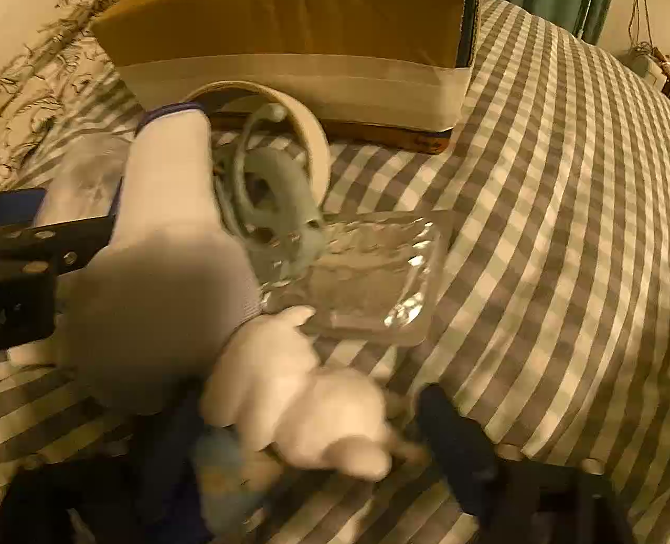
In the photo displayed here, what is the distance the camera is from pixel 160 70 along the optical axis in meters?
0.14

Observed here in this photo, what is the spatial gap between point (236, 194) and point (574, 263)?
15.8cm

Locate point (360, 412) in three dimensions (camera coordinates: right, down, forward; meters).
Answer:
(0.008, 0.042, 0.091)

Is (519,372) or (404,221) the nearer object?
(519,372)

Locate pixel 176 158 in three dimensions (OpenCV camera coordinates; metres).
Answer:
(-0.058, -0.044, 0.106)

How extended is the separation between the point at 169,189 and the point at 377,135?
116 mm

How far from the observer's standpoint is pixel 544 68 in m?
0.20

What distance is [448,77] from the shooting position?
0.387 feet

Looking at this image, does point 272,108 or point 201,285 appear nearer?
point 201,285

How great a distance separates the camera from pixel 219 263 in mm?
98

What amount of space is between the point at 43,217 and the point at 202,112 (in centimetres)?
11.7

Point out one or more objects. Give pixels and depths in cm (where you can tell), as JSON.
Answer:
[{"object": "sock", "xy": [167, 271], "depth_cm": 8.9}, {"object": "clear plastic tray", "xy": [371, 276]}, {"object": "glove", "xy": [298, 408], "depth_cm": 8.9}, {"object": "box", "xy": [293, 35], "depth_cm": 11.3}]

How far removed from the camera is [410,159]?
0.17m

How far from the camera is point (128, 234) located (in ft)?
0.29

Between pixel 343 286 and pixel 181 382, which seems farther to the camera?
pixel 343 286

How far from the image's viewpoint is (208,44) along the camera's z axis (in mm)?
122

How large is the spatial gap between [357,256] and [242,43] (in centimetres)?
11.5

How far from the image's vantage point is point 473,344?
120 mm
